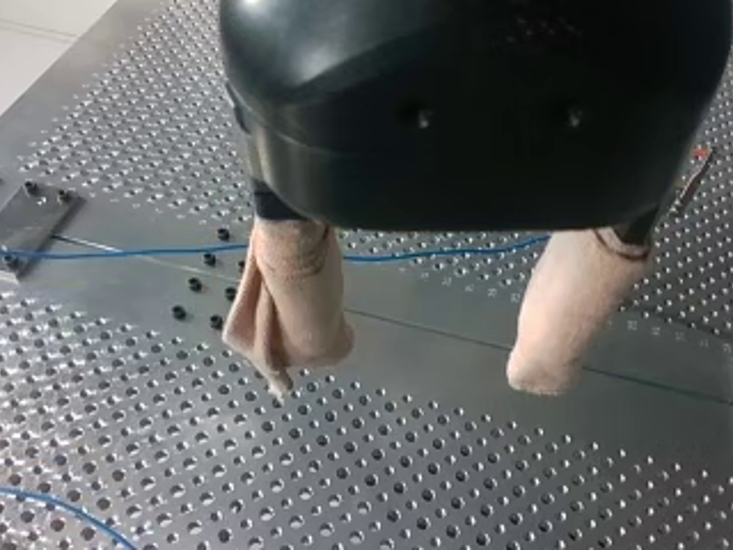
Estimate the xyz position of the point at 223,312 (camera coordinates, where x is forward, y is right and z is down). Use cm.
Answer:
(55.3, -11.2, 3.0)

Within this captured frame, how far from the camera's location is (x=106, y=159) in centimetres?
66.0

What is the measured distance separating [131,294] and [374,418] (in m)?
0.22

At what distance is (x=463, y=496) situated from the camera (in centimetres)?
46.5

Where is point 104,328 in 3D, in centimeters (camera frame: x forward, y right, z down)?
(53.5, -19.7, 4.1)

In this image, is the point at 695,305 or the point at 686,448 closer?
the point at 686,448

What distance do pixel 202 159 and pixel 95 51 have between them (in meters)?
0.21

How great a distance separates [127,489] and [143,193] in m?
0.28

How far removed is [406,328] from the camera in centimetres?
55.6

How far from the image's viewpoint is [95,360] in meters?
0.52

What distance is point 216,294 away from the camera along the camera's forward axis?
1.853 feet

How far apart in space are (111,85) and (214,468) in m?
0.45

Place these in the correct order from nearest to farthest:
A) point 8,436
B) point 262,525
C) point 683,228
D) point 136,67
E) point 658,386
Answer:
point 262,525 < point 8,436 < point 658,386 < point 683,228 < point 136,67

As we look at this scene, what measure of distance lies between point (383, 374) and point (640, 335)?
0.22 m

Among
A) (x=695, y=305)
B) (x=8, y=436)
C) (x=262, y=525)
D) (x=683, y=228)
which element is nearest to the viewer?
(x=262, y=525)

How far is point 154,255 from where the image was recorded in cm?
58.7

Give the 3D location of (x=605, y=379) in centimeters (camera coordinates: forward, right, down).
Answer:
(53.8, 18.8, 8.2)

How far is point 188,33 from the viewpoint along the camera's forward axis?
81.2 centimetres

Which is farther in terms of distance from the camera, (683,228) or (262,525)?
(683,228)

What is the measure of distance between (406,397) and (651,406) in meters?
0.19

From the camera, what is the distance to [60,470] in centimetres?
45.9

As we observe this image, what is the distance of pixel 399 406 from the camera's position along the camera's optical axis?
50.8cm

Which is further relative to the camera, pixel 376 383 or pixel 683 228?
pixel 683 228
